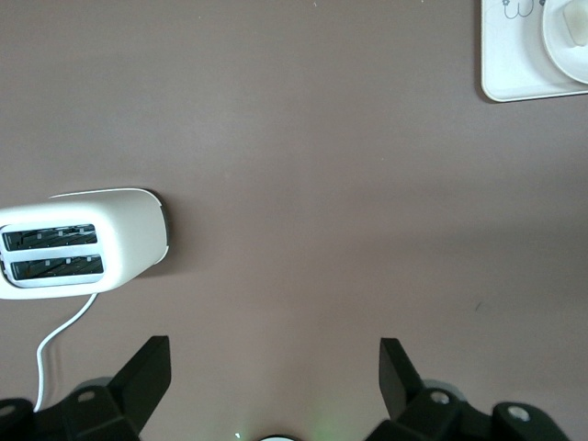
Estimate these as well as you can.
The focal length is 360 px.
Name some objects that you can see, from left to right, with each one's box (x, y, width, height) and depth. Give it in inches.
1. white tray: [481, 0, 107, 102]; 21.6 in
2. white plate: [542, 0, 46, 84]; 21.5 in

